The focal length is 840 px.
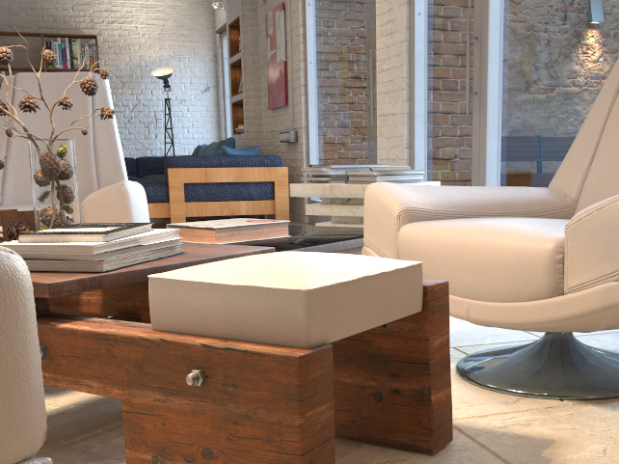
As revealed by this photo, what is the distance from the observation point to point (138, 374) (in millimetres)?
1491

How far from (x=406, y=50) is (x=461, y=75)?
677mm

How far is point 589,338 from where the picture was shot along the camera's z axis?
2.77 metres

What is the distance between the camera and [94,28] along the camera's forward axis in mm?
11821

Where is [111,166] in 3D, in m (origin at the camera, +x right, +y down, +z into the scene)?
(-0.86, -0.28, 3.84)

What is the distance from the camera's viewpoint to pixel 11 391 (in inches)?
37.2

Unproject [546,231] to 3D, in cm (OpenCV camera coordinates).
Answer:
(56, 0, 198)

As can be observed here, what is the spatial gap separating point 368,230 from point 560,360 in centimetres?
68

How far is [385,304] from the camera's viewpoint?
5.00 ft

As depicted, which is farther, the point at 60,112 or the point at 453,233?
the point at 60,112

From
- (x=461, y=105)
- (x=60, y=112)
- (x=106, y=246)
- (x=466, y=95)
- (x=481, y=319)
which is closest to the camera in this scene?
(x=106, y=246)

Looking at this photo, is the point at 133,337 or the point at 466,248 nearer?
the point at 133,337

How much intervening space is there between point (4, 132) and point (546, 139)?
8.14 ft

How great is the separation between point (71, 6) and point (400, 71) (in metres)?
7.40

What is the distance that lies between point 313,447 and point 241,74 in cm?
936

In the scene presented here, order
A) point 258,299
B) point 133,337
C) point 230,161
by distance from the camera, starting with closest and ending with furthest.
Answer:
1. point 258,299
2. point 133,337
3. point 230,161

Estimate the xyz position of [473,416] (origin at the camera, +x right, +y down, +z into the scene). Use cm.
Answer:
(39, 44, 195)

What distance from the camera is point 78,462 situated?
173 centimetres

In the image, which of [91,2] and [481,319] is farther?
[91,2]

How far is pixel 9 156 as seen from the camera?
152 inches

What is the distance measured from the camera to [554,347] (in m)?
2.27

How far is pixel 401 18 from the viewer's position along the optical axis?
5.54m

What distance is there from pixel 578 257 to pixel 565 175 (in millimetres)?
921
